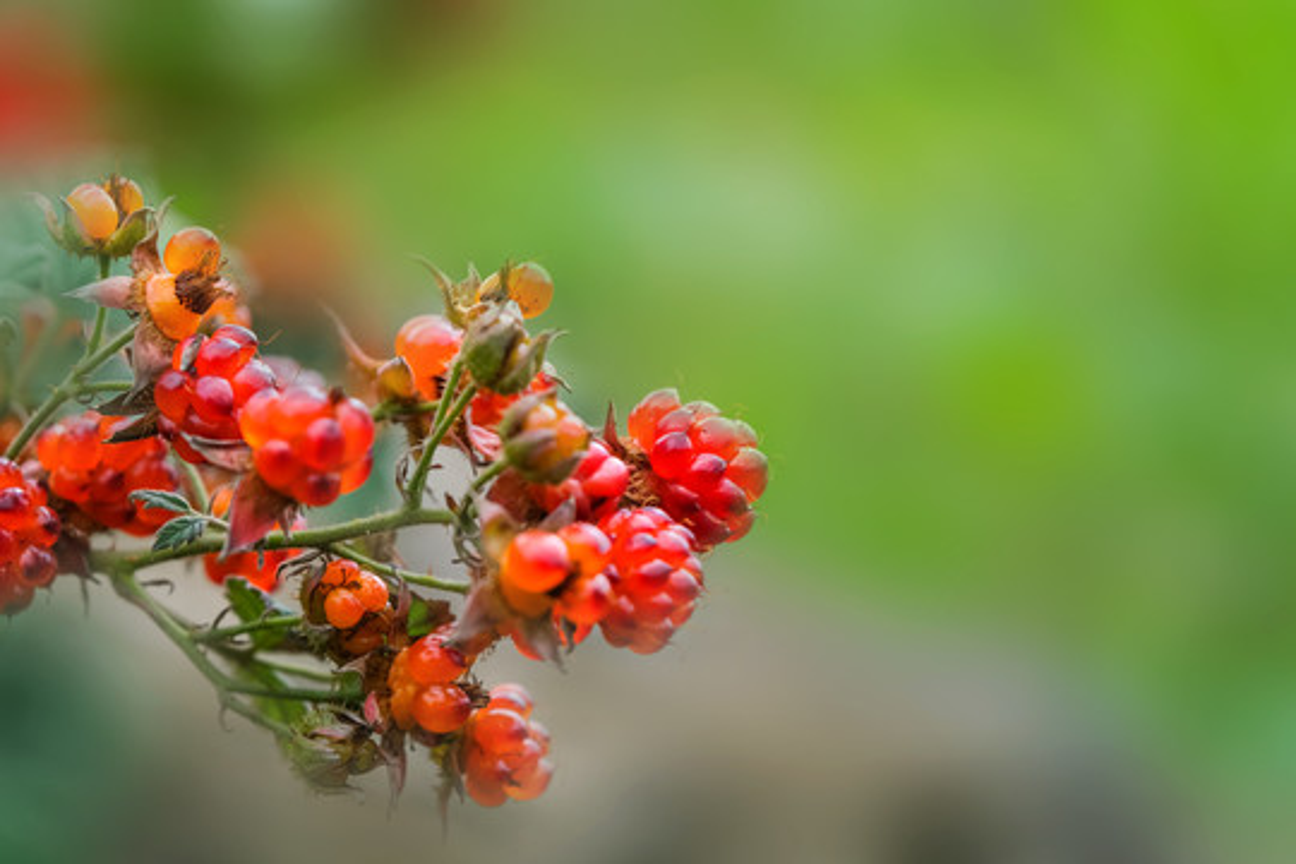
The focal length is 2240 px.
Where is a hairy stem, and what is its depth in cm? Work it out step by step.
Pixel: (438, 433)
Edge pixels: (409, 507), (462, 363)
Apparent span = √((462 − 409)² + (507 − 363)²) = 153 px
True span ≈ 1.3 cm
Distance = focal length × true span ÷ apparent span = 2240 × 1.3 ÷ 153 = 19.0 cm
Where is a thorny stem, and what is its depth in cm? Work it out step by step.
Pixel: (284, 543)
Edge pixels: (92, 562), (452, 514)
Apparent span = √((452 − 92)² + (562 − 514)²) = 363 px
True span ≈ 3.1 cm
Distance = focal length × true span ÷ apparent span = 2240 × 3.1 ÷ 363 = 19.1 cm
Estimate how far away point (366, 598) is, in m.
0.198
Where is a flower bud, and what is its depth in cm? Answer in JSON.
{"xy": [505, 351], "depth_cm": 18.3}
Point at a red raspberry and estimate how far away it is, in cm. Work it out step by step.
Pixel: (702, 466)
Edge pixels: (651, 394), (747, 531)
Apparent span = √((747 − 651)² + (531 − 394)²) = 167 px
True span ≈ 1.5 cm
Distance = focal length × true span ÷ apparent span = 2240 × 1.5 ÷ 167 = 20.1 cm
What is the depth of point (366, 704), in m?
0.197
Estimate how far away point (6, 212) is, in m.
0.239
